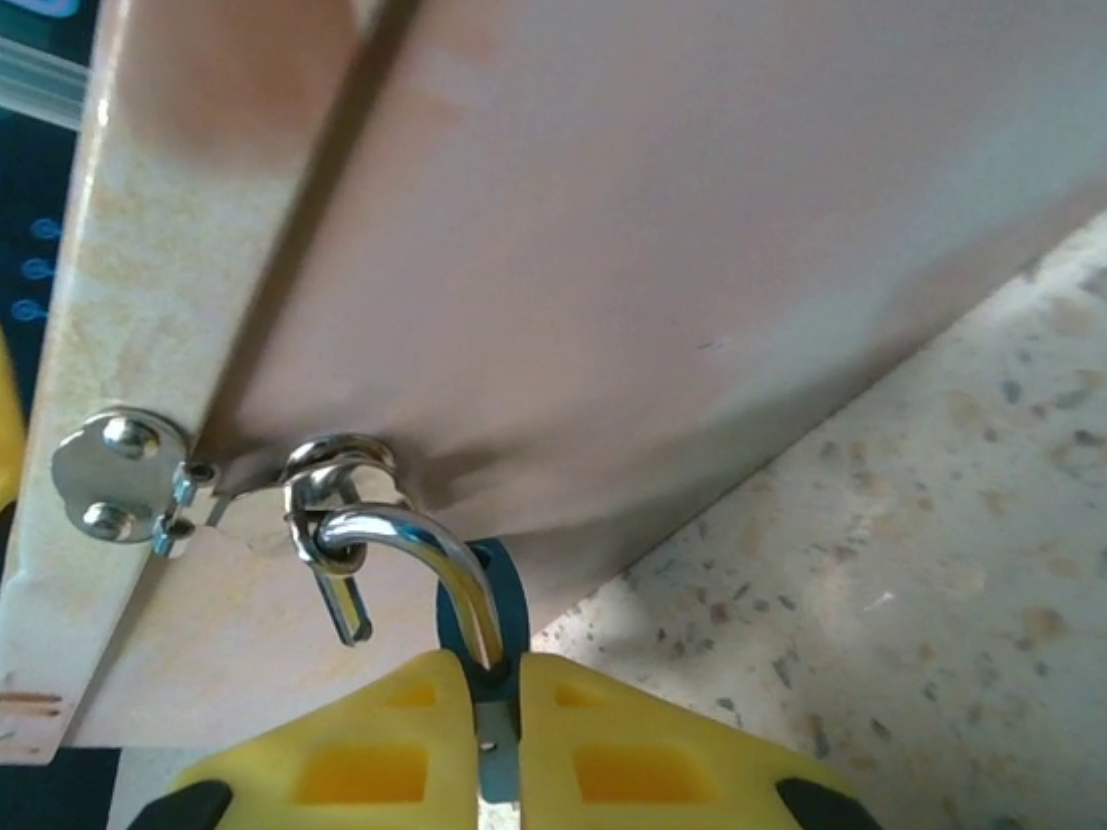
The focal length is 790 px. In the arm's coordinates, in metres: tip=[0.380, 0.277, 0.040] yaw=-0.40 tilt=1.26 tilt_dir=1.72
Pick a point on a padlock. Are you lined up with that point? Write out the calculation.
Padlock: pixel (483, 613)
Going straight down, the gripper lands at: (696, 712)
Offset right in the picture ≈ 0.007 m (as if seen from straight overhead; perspective puts the point's pixel left of the landing spot)
Offset up in the picture ≈ 0.007 m
Picture right, in the arm's axes = (cos(yaw), sin(yaw)) = (cos(-0.40), sin(-0.40)) = (0.921, -0.389)
Picture up, in the arm's axes = (-sin(yaw), cos(yaw)) = (0.389, 0.921)
Move = offset right · picture right + offset up · picture up = 0.007 · (0.921, -0.389) + 0.007 · (0.389, 0.921) = (0.009, 0.004) m
Target = tip + move = (0.380, 0.277) + (0.009, 0.004) = (0.389, 0.281) m
Length of the move = √(0.009² + 0.004²) = 0.010 m
Lined up (within 0.02 m)? 0.010 < 0.02, so yes
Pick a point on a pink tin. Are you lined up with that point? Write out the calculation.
Pink tin: pixel (688, 218)
Going straight down, the gripper lands at: (696, 712)
Offset right in the picture ≈ 0.047 m
Offset up in the picture ≈ 0.034 m
Picture right, in the arm's axes = (cos(yaw), sin(yaw)) = (cos(-0.40), sin(-0.40)) = (0.921, -0.389)
Picture up, in the arm's axes = (-sin(yaw), cos(yaw)) = (0.389, 0.921)
Move = offset right · picture right + offset up · picture up = 0.047 · (0.921, -0.389) + 0.034 · (0.389, 0.921) = (0.057, 0.013) m
Target = tip + move = (0.380, 0.277) + (0.057, 0.013) = (0.437, 0.290) m
Length of the move = √(0.057² + 0.013²) = 0.058 m
Lined up (within 0.02 m)? 0.058 ≥ 0.02, so no
